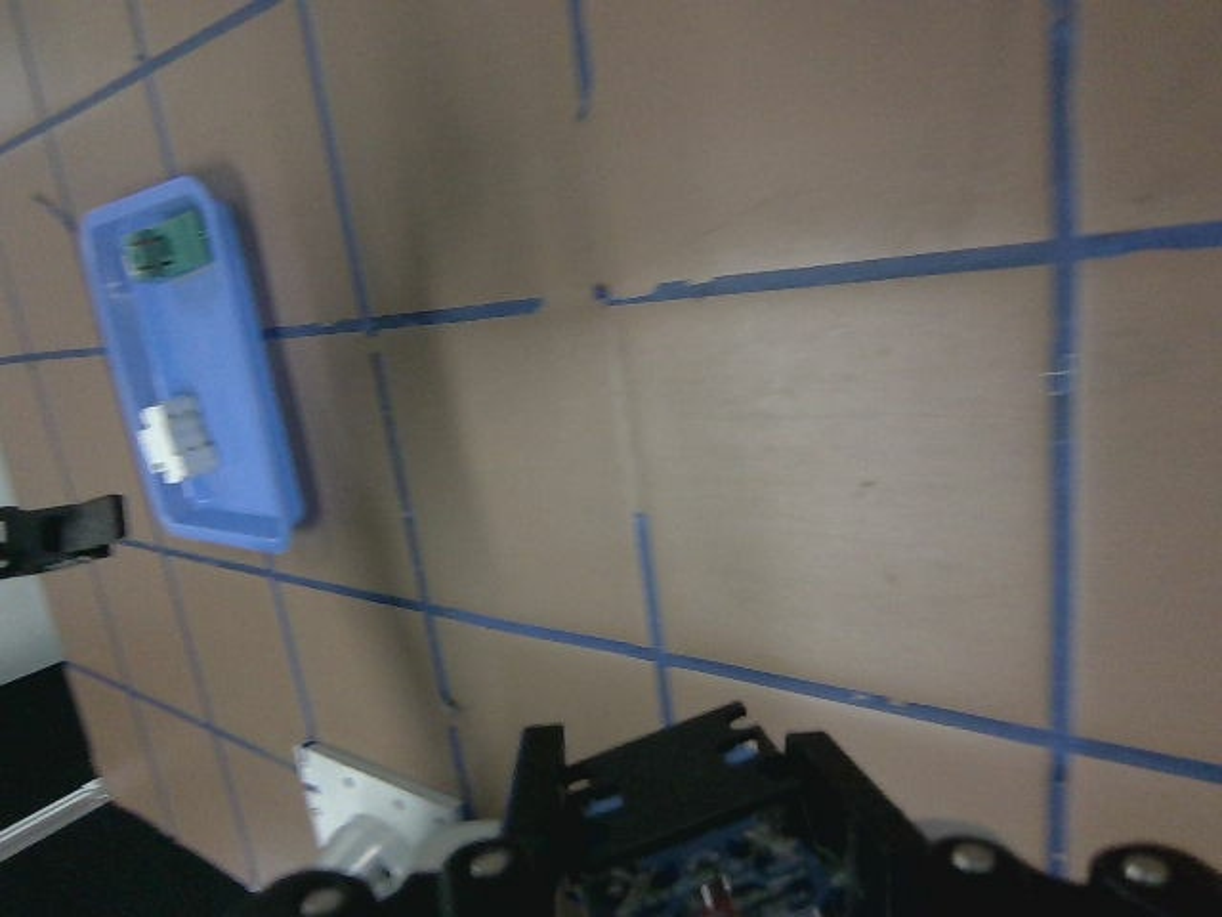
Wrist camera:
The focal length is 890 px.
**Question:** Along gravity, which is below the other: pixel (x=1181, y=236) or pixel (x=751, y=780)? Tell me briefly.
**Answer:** The one that's lower is pixel (x=1181, y=236).

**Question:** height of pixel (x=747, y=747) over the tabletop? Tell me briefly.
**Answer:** Measured up from the tabletop, pixel (x=747, y=747) is at 305 mm.

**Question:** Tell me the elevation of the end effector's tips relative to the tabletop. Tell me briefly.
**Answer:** To bring its tips level with the tabletop, the hand must descend 310 mm.

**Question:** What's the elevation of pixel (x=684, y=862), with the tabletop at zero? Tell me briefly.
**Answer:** Relative to the tabletop, the height of pixel (x=684, y=862) is 330 mm.

